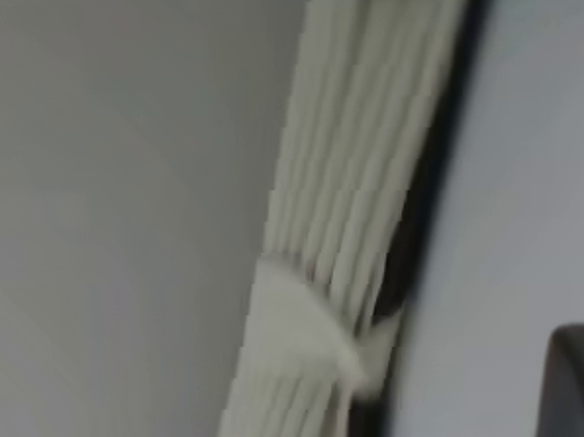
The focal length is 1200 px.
point (220,67) depth from viewpoint (feet) ... 4.7
point (6,61) depth estimate (feet) ... 4.6
depth reading for point (57,361) (feet) ... 4.6
depth at point (363,98) (feet) ... 4.1
